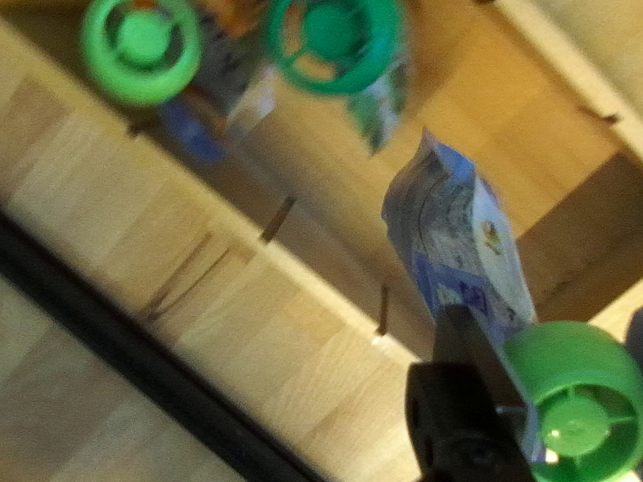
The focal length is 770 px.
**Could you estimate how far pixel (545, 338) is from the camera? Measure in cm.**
14.7 centimeters

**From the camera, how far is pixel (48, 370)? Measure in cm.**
40.9 centimeters

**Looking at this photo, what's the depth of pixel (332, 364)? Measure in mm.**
390 millimeters

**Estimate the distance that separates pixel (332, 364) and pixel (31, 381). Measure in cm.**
16.8 centimeters

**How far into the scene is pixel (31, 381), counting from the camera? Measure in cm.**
41.2 centimeters

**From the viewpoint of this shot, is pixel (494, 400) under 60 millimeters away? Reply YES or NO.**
NO

